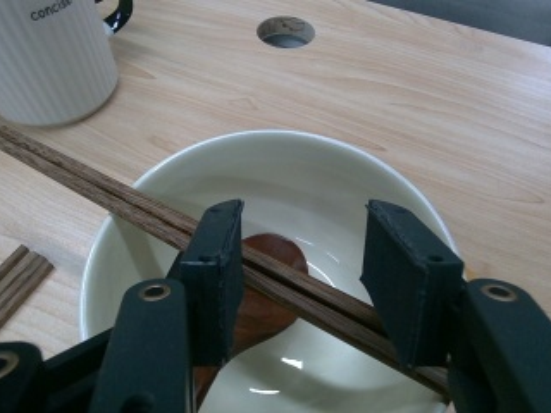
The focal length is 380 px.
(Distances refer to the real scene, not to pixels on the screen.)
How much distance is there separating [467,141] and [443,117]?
0.025m

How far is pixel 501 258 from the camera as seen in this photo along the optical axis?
0.660 feet

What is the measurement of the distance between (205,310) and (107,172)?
0.182 metres

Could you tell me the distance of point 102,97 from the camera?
9.89 inches

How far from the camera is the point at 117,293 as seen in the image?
12.5 centimetres

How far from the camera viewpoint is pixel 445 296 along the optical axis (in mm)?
72

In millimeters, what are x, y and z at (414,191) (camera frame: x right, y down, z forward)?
(51, -5, 138)

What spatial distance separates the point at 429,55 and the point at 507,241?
0.567 ft

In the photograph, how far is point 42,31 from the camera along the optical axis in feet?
0.644

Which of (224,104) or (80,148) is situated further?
(224,104)

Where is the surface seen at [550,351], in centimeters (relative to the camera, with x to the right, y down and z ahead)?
(4.0, 2.1, 5.4)

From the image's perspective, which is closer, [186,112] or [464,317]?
[464,317]

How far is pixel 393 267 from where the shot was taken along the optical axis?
0.273 ft

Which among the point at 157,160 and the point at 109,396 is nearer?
the point at 109,396

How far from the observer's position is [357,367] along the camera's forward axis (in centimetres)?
15.5

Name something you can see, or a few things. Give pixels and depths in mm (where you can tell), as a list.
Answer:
- chopsticks (124, 202): 127 mm
- bowl (271, 164): 160 mm
- reddish wooden spoon (262, 317)

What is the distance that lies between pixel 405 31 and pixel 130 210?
0.299 metres

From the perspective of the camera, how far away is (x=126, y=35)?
12.17 inches
